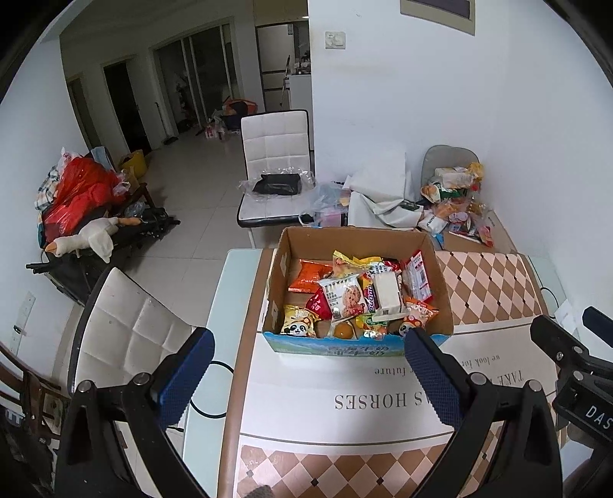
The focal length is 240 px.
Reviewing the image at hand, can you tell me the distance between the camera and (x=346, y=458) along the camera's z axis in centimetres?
31.2

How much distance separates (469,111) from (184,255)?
2083 millimetres

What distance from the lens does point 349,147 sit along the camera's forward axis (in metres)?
1.110

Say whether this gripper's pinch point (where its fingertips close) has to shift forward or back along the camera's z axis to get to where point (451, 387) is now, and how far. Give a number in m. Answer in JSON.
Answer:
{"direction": "back", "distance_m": 0.066}

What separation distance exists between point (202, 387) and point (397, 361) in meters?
0.414

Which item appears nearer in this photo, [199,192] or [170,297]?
[170,297]

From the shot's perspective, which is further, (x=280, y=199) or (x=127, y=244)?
(x=127, y=244)

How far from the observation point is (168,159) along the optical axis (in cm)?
289.4

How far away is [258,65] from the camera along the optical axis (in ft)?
8.526

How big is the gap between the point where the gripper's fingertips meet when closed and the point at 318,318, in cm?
35.4

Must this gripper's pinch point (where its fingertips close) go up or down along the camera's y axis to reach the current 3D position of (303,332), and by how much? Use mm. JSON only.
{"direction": "down", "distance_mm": 102}

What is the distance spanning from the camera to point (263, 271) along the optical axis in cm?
59.3

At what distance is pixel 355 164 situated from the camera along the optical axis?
1.179m

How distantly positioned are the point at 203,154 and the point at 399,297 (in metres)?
3.255

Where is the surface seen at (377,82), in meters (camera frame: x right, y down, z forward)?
(0.319, -0.826, 0.826)

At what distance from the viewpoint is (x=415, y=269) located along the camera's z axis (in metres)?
0.523

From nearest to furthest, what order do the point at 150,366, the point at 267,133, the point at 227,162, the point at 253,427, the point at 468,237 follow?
1. the point at 253,427
2. the point at 150,366
3. the point at 468,237
4. the point at 267,133
5. the point at 227,162

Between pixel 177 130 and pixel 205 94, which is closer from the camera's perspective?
pixel 205 94

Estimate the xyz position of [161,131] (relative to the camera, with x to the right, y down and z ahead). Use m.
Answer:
(-2.768, -2.431, 3.297)

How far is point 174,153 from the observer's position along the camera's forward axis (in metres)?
3.018

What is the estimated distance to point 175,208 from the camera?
79.58 inches

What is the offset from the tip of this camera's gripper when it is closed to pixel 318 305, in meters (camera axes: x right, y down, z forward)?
(0.021, 0.056, 0.341)

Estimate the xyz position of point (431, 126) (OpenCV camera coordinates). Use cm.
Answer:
(63.4, -68.8, 94.6)

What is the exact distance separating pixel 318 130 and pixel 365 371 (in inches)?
42.86

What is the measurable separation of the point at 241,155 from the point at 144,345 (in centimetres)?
260.2

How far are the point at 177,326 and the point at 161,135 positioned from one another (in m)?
4.374

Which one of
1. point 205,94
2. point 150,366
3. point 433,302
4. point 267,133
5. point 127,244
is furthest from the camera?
point 205,94
